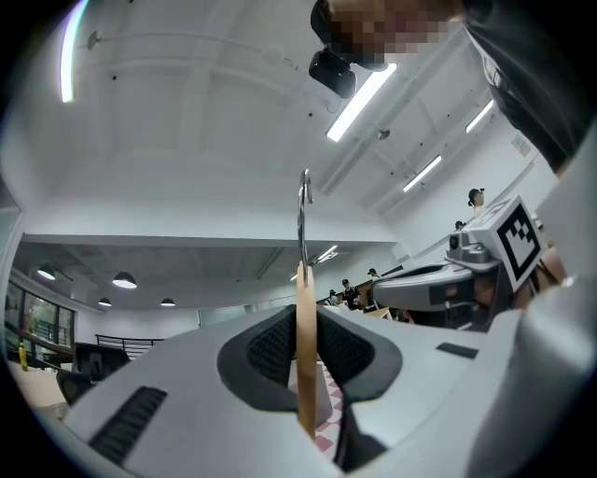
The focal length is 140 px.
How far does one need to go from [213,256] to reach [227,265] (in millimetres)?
896

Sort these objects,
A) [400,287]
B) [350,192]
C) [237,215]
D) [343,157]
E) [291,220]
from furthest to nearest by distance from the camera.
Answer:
[350,192], [343,157], [291,220], [237,215], [400,287]

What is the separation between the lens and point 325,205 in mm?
3019

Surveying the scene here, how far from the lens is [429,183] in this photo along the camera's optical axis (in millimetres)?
3299

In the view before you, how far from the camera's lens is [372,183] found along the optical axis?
11.570 ft

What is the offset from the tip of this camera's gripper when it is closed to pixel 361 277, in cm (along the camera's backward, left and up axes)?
(-551.8, -248.9, -159.1)

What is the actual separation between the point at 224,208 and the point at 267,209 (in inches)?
24.71

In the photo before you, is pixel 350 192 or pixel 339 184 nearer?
pixel 339 184

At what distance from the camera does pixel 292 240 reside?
6.671 feet

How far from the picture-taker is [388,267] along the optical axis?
4764 millimetres

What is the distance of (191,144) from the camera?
1719 mm

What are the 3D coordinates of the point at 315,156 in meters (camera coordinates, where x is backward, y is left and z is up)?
(-2.619, -0.273, 1.660)

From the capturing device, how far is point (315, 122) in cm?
202.5

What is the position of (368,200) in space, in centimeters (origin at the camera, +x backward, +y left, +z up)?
(-399.4, -201.7, 116.8)

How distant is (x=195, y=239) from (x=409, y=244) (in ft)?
17.792

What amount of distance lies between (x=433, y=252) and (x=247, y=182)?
17.331ft

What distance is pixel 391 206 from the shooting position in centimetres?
423.7

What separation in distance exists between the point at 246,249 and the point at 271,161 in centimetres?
297.2

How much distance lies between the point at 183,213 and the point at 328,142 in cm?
266.4

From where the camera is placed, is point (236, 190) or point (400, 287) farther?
point (236, 190)

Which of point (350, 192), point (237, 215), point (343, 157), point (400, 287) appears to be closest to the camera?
point (400, 287)

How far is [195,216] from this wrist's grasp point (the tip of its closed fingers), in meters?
1.892

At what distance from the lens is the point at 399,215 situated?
13.823 ft

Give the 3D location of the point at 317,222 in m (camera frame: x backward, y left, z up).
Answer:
(-2.555, -0.281, 0.293)

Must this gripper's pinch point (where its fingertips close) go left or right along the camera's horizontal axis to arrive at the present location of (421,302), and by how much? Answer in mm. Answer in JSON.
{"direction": "right", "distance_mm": 121}

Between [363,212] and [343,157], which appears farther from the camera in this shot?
[363,212]

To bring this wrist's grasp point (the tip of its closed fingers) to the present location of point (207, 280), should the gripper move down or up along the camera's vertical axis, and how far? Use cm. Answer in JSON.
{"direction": "down", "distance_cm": 173.5}
